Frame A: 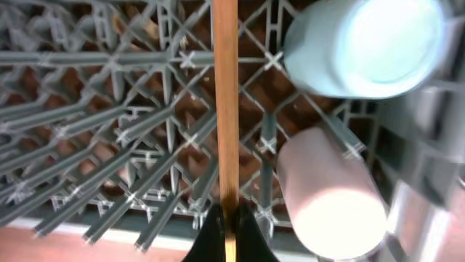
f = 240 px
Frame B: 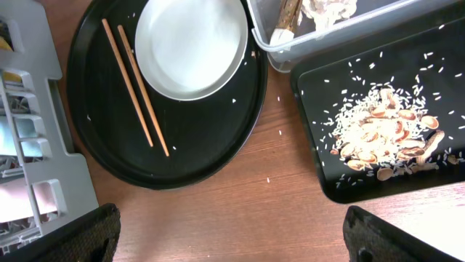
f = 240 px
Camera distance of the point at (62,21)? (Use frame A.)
9.4in
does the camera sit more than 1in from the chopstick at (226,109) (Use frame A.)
yes
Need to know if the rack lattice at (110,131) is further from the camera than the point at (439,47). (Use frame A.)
yes
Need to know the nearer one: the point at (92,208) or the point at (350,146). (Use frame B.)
the point at (350,146)
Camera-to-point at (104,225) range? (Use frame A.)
9.2in
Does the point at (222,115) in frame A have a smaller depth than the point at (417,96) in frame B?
yes
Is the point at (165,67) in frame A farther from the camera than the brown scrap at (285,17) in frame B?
no
